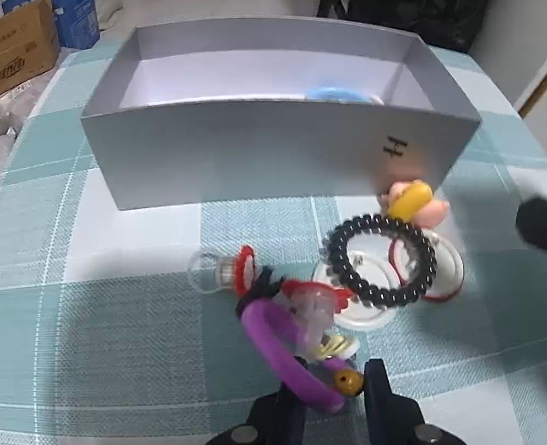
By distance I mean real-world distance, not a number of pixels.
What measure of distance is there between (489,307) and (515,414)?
60mm

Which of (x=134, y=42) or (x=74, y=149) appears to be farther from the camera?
(x=74, y=149)

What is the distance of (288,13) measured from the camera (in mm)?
1299

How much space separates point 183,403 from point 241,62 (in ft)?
0.647

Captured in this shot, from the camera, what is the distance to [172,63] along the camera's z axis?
0.199m

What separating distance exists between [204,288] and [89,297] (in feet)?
0.190

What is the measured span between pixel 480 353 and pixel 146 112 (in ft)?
0.606

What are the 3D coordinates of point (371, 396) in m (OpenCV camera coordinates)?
(0.027, 0.050, 0.085)

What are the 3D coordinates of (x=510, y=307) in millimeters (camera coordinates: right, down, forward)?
(129, 42, 148)

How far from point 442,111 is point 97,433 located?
23.5 centimetres

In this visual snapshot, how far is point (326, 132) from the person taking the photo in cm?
14.4

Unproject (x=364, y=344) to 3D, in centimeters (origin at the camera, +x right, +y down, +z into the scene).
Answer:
(3.9, 5.2, 13.6)

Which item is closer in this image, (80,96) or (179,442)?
(179,442)

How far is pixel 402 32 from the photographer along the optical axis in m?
0.191

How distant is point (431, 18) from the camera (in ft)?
1.289

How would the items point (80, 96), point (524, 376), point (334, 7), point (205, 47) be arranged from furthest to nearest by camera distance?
point (334, 7) > point (80, 96) > point (205, 47) > point (524, 376)

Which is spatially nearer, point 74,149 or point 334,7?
point 74,149

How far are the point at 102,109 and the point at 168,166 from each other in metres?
0.046

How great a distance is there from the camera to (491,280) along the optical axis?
0.157 m

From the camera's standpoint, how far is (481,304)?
149 millimetres

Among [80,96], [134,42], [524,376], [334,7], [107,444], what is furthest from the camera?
[334,7]

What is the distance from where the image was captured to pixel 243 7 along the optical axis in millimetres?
1318

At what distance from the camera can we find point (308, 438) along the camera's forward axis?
0.113 meters
